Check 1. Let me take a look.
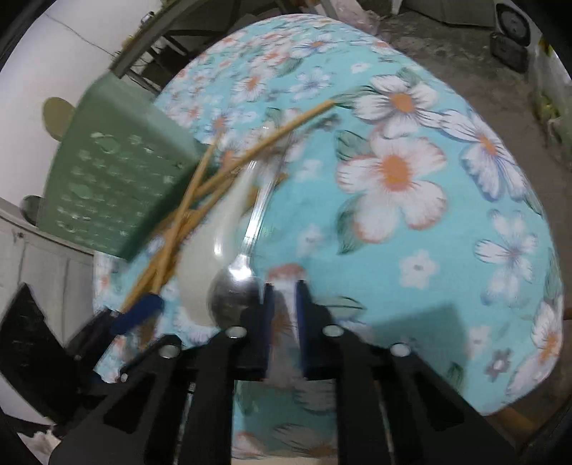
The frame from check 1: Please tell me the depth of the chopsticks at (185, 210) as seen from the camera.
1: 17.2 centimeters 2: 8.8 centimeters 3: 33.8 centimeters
1
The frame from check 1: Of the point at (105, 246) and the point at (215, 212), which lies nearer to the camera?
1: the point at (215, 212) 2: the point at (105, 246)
1
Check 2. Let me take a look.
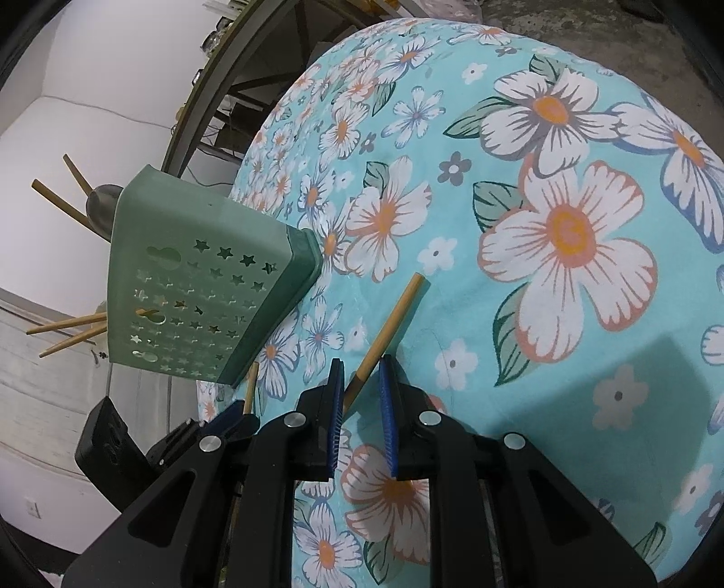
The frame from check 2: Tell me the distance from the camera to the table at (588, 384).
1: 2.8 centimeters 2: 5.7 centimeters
2
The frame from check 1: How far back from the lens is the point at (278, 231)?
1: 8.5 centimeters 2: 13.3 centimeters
2
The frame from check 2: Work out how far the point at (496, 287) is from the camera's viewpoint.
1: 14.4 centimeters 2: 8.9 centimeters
2
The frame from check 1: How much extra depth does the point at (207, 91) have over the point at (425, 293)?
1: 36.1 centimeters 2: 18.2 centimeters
2
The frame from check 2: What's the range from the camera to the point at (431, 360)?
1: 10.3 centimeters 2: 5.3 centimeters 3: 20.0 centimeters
1
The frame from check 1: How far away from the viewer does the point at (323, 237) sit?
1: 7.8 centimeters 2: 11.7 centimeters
2
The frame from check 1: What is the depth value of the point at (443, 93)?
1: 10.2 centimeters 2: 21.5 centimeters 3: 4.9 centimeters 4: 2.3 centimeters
1
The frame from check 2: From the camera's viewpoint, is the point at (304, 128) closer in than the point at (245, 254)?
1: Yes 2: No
2
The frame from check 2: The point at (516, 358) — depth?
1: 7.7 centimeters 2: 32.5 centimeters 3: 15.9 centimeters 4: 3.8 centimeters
1
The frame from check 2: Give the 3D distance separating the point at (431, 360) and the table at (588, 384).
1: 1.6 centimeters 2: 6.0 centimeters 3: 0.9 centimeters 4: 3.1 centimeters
2
